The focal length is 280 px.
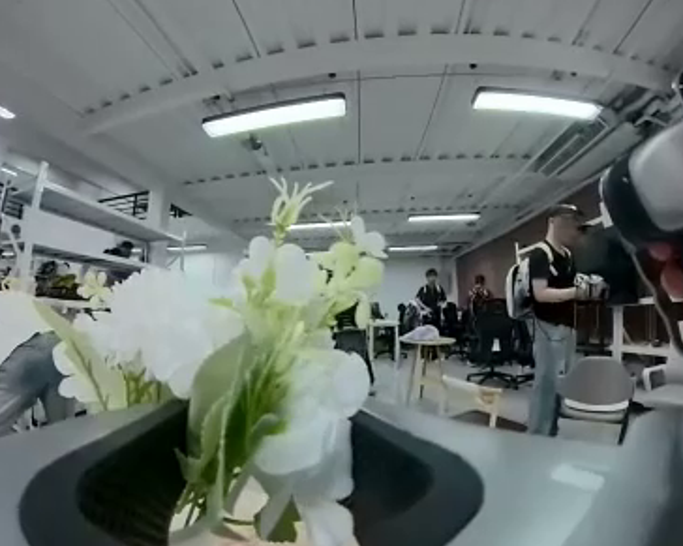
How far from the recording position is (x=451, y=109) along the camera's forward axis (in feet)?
8.655

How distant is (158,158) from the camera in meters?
2.947

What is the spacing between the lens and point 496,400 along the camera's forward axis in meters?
1.297

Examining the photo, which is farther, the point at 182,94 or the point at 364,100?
the point at 364,100

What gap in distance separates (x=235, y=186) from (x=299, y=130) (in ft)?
5.055

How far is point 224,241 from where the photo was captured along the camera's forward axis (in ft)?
14.767

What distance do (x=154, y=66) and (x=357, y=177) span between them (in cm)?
274.2

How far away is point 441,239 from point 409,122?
2827mm

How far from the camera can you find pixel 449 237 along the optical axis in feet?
17.404

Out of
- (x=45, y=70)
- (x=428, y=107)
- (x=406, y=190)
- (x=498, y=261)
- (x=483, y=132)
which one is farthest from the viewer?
(x=498, y=261)

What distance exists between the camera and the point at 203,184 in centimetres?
372.1

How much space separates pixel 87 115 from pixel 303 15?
224.6cm

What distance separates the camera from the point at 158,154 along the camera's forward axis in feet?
9.438

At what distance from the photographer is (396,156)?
3.577m

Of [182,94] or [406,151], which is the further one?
[406,151]

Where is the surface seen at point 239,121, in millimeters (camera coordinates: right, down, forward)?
(-757, -1225, 1987)

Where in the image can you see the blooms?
(263, 331)

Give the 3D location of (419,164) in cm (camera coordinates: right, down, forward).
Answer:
(105.4, -139.5, 367.9)
